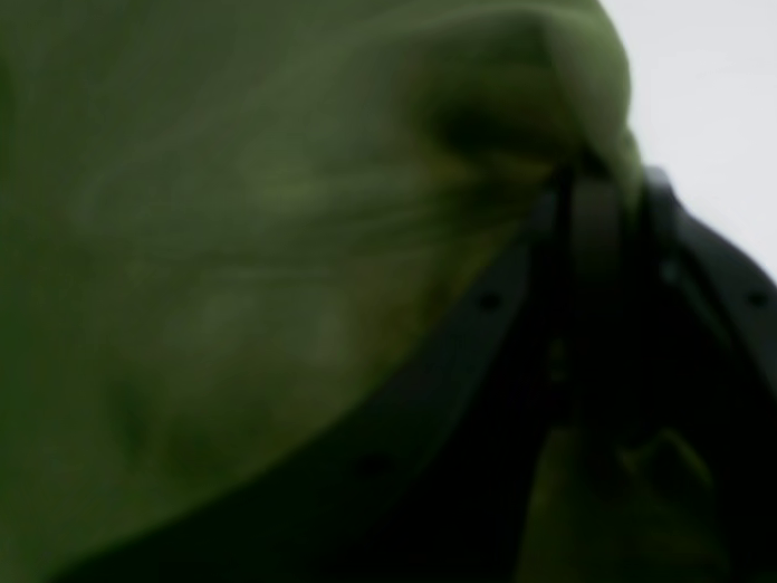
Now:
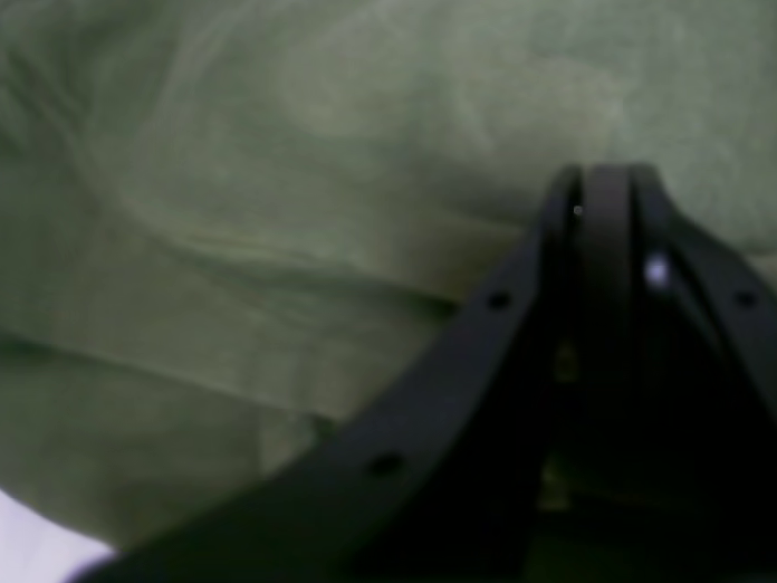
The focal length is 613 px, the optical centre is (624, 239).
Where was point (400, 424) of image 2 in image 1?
on the gripper
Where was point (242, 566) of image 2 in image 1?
on the gripper
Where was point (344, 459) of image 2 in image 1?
on the gripper
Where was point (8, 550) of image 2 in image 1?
out of view
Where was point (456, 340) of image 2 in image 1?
on the gripper
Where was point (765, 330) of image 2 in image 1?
on the gripper
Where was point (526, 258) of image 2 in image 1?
on the gripper
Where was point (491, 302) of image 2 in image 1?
on the gripper
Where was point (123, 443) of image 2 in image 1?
out of view
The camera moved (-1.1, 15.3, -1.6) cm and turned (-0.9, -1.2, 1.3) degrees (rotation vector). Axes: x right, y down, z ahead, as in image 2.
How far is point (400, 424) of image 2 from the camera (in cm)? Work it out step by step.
In image 1: it moves with the camera, so can't triangulate
Estimated depth: about 6.4 cm
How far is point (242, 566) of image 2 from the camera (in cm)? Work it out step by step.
In image 1: it moves with the camera, so can't triangulate
Estimated depth: about 4.7 cm
